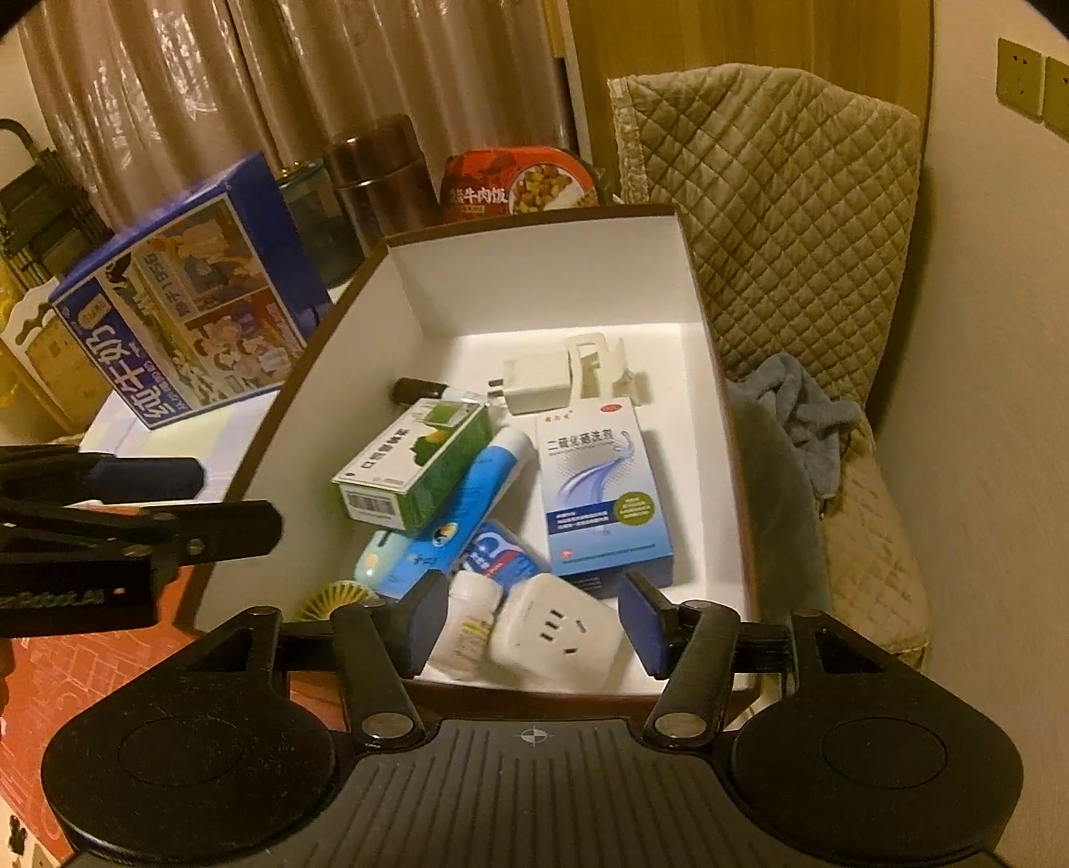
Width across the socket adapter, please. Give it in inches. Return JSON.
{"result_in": 2.4}
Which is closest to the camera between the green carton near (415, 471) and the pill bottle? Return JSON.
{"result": "pill bottle"}
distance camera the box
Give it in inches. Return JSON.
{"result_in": 8.3}
